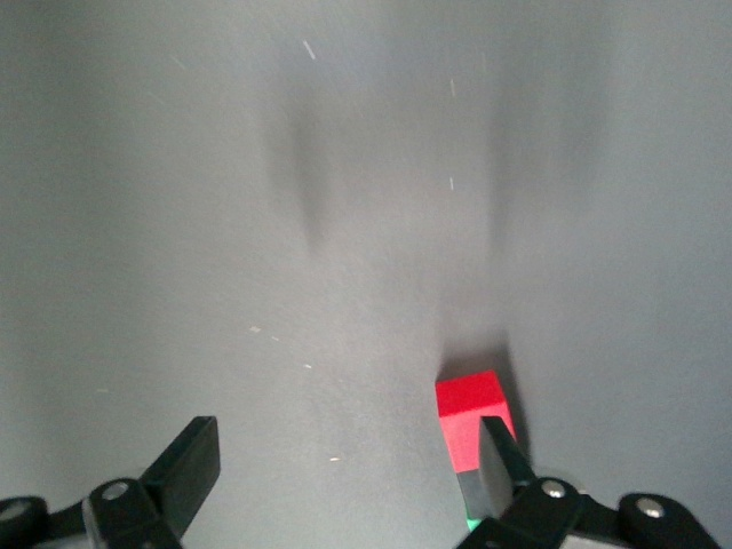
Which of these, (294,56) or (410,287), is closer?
(294,56)

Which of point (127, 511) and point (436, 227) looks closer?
point (127, 511)

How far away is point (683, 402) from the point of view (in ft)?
0.816

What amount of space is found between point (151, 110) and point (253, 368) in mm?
146

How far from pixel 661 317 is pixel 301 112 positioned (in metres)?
0.216

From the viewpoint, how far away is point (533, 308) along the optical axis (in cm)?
23.7

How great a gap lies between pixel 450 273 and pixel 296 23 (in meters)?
0.142

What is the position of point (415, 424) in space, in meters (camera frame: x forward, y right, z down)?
(0.261, 0.028, 0.088)

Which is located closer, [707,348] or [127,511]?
[127,511]

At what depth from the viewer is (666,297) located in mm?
232

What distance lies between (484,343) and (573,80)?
13.8cm

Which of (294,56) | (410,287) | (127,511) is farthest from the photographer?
(410,287)

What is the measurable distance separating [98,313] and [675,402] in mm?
331

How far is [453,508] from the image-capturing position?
277 mm

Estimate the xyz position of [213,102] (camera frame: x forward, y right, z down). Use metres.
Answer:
(0.214, -0.076, -0.085)

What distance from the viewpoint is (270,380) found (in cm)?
25.7

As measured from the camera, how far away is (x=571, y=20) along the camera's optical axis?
0.197 m

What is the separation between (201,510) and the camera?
0.943 feet

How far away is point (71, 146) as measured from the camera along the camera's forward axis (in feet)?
0.733

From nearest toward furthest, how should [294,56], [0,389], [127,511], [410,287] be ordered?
1. [127,511]
2. [294,56]
3. [410,287]
4. [0,389]

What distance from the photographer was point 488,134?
213mm

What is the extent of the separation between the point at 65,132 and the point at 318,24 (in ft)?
0.454

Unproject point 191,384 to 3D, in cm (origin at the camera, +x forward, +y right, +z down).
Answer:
(26.1, -10.5, 6.4)
